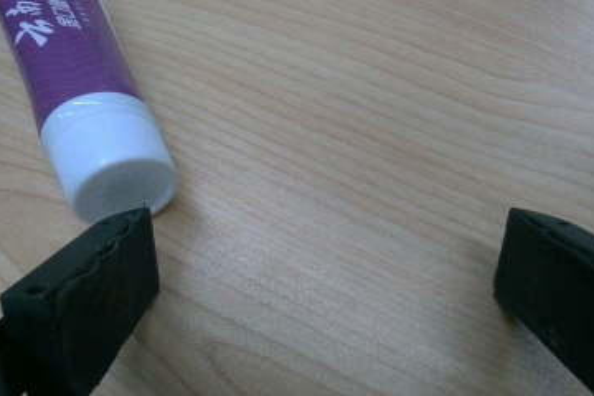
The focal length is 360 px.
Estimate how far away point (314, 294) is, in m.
0.096
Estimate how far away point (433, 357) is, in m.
0.089
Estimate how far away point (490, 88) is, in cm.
13.0
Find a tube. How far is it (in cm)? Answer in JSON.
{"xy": [103, 142], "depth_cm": 8.3}
